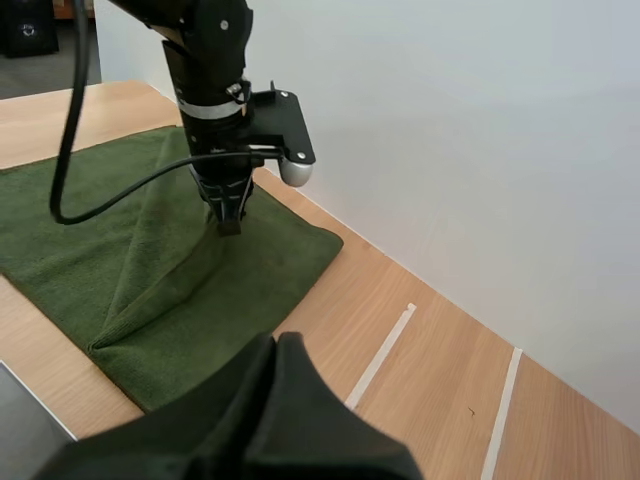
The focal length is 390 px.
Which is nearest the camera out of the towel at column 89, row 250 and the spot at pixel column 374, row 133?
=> the towel at column 89, row 250
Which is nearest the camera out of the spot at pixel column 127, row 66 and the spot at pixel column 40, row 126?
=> the spot at pixel column 40, row 126
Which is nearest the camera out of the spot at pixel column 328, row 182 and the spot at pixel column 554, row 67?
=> the spot at pixel column 554, row 67
